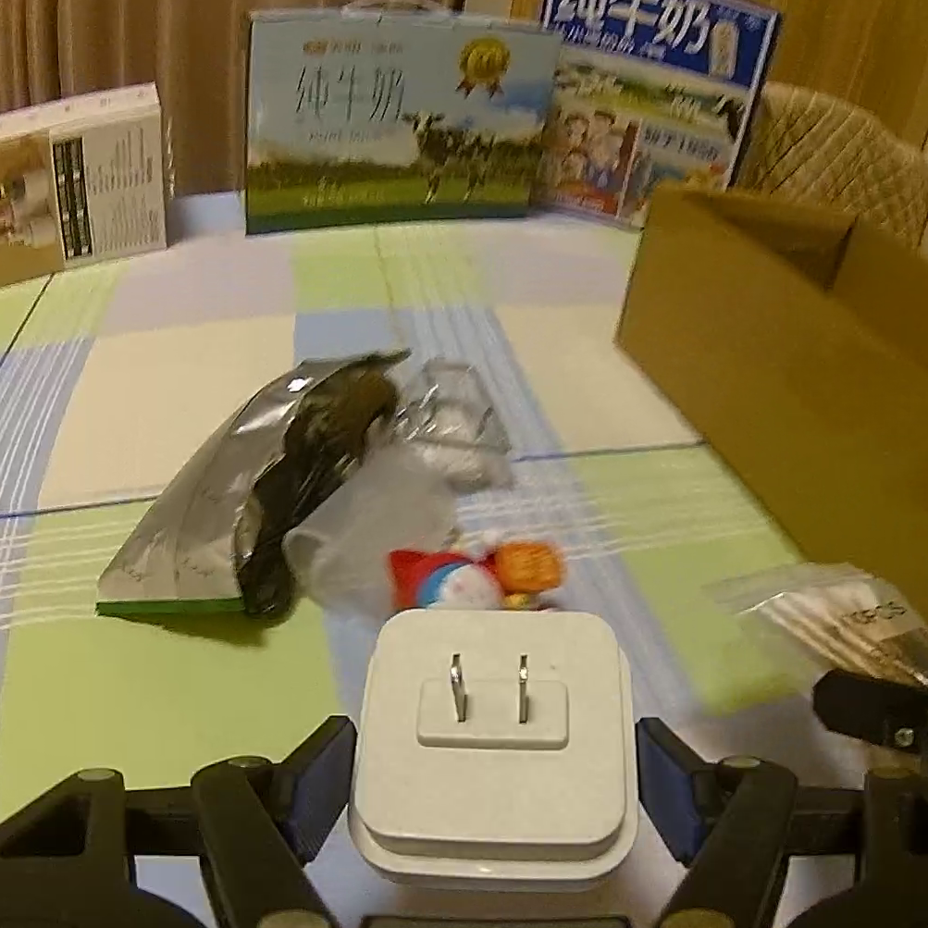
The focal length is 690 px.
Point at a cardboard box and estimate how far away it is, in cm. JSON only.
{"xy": [897, 425], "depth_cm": 27.1}
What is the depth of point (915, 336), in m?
0.44
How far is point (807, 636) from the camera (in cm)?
18.8
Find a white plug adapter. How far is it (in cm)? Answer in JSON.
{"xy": [496, 754], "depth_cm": 13.4}
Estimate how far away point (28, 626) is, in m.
0.25
